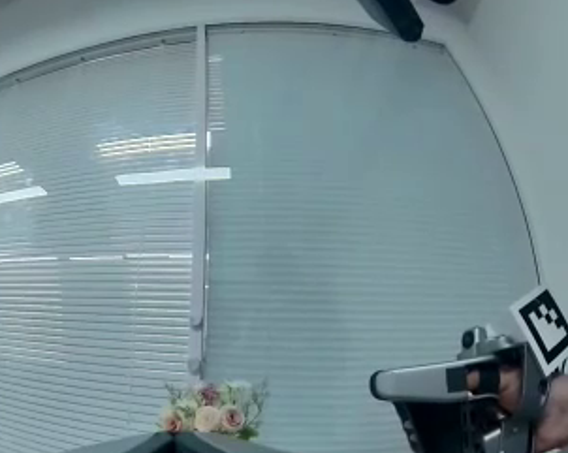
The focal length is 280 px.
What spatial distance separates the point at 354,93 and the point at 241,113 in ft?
1.370

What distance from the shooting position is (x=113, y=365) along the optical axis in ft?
1.805

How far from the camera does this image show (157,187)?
0.778 meters

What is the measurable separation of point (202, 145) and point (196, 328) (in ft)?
1.798

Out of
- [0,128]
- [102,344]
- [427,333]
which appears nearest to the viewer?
[102,344]

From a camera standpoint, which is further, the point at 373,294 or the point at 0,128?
the point at 0,128

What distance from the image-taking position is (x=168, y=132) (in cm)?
87.0

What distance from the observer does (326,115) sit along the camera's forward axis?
0.985m

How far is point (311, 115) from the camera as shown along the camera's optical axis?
38.38 inches

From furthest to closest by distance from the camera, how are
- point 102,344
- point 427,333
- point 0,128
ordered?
point 0,128 > point 427,333 > point 102,344

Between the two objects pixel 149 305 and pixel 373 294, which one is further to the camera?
pixel 373 294

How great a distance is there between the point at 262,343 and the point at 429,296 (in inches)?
18.71

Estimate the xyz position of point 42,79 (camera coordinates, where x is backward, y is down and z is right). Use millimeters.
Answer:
(-965, -757, -1002)

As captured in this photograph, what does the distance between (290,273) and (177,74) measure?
84.4 centimetres

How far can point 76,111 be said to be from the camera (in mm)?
885

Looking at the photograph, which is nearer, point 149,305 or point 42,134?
point 149,305

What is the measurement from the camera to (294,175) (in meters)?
0.861

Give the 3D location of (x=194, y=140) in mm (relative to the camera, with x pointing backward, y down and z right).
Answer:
(-866, -278, -261)

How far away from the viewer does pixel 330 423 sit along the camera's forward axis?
1.974 ft

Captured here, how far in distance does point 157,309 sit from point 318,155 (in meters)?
0.647

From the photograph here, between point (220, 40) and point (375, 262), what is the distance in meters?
1.030

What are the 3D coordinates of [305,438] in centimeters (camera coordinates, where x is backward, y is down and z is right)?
(-57.7, 48.9, 8.6)

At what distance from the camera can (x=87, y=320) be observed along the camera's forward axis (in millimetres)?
584
